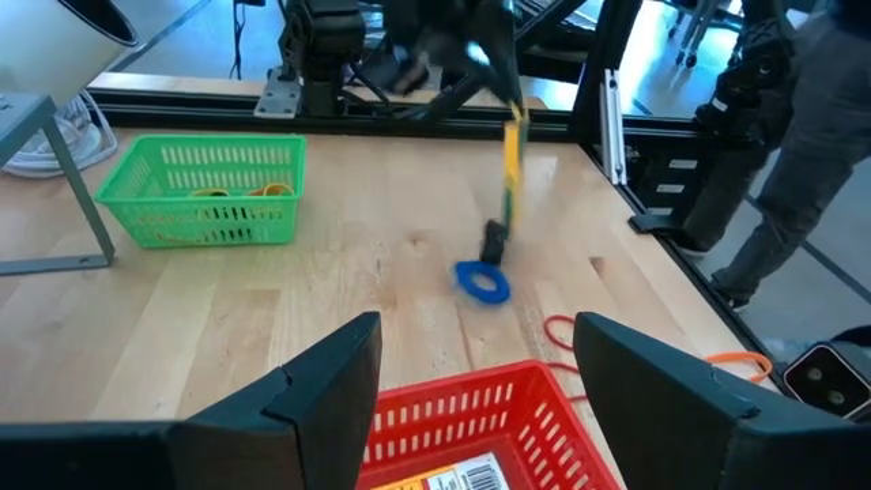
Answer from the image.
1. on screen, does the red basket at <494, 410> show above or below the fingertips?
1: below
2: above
1
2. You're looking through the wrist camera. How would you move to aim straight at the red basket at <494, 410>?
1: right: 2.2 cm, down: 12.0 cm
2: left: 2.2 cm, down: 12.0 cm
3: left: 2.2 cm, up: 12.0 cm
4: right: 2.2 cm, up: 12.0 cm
1
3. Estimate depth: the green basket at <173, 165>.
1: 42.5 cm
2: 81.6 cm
1
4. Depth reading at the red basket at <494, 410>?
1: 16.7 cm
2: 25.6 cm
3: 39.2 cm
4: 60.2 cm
2
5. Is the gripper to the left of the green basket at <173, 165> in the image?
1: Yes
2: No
2
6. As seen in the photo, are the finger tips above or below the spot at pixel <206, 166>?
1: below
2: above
1
